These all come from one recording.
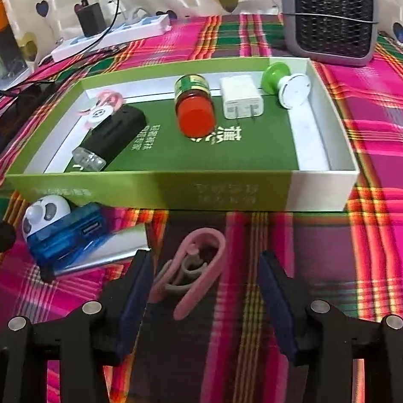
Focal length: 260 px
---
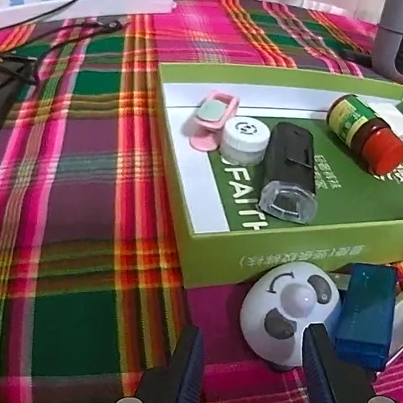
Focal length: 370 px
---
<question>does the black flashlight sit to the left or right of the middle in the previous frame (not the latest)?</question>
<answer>left</answer>
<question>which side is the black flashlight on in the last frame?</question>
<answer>right</answer>
